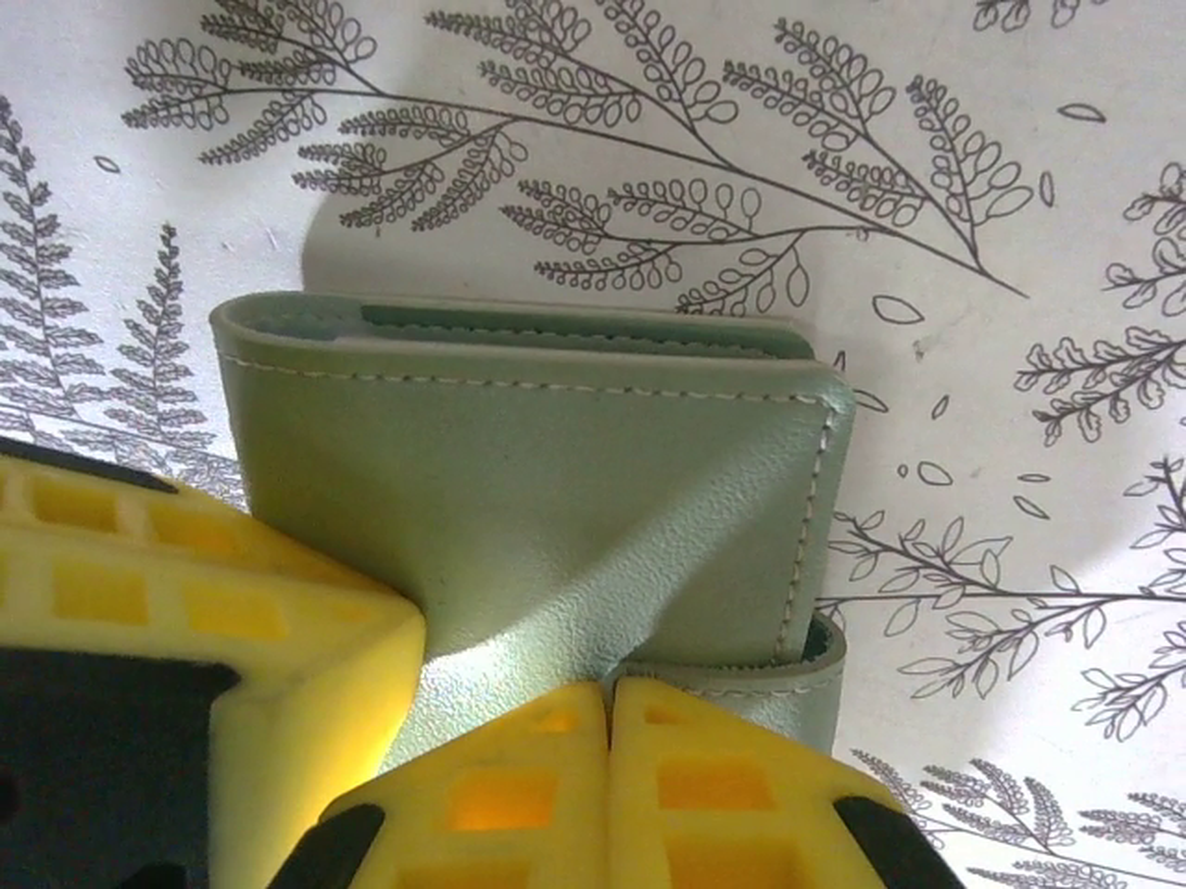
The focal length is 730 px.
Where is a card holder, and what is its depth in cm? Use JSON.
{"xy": [595, 489], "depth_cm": 8.3}
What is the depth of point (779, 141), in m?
0.082
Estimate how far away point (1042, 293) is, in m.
0.086
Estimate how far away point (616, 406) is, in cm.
7.9
